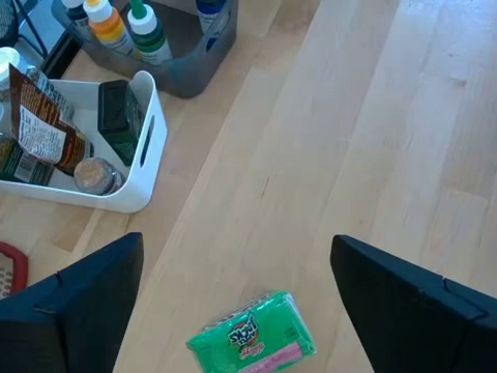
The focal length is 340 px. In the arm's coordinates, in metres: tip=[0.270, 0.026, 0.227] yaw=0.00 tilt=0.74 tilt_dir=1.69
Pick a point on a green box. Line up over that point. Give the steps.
Green box: pixel (256, 334)
Going straight down, the gripper lands at: (243, 300)
Error right in the image ≈ 0.008 m
Error up in the image ≈ -0.028 m
Image right, in the arm's axes = (cos(yaw), sin(yaw)) = (cos(0.00), sin(0.00)) = (1.000, 0.000)
Image up, in the arm's axes = (-sin(yaw), cos(yaw)) = (0.000, 1.000)
Move = error right × image right + error up × image up = 0.008 × (1.000, 0.000) + (-0.028) × (0.000, 1.000) = (0.008, -0.028) m
Target = tip + move = (0.270, 0.026) + (0.008, -0.028) = (0.278, -0.002) m
Distance to move = √(0.008² + (-0.028)²) = 0.029 m
Lined up already (within 0.02 m)? 0.029 ≥ 0.02, so no
